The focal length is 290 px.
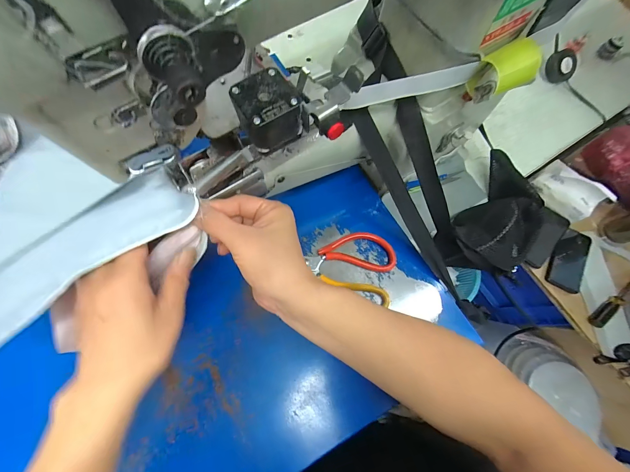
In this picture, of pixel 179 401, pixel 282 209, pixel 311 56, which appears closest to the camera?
pixel 282 209

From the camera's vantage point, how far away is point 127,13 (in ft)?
0.357

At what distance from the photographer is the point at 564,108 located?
51.0 centimetres

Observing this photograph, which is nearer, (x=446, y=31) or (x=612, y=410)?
(x=446, y=31)

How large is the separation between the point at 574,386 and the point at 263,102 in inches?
44.11

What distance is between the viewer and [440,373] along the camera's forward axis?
0.247 m

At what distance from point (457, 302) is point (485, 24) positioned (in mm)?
316

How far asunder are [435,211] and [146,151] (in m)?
0.335

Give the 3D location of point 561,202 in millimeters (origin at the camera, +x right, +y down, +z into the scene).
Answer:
(624, -84, 727)

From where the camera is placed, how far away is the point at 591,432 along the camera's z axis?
32.00 inches

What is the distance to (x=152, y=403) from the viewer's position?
34.8cm

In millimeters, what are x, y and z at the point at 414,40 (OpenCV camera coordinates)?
(99, -196, 286)

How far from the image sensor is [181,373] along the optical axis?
1.186ft

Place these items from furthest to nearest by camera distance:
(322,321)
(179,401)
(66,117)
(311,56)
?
1. (311,56)
2. (179,401)
3. (322,321)
4. (66,117)

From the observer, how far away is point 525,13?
0.860 feet

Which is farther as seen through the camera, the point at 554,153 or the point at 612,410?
the point at 612,410

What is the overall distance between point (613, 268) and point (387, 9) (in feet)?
2.834

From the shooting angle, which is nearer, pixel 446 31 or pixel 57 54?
pixel 57 54

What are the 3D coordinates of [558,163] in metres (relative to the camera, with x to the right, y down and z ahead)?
(0.599, -0.179, 0.705)

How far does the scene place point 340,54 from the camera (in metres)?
0.368

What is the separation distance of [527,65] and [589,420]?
3.399ft

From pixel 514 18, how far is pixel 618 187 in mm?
836

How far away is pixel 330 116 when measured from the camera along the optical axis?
228 millimetres
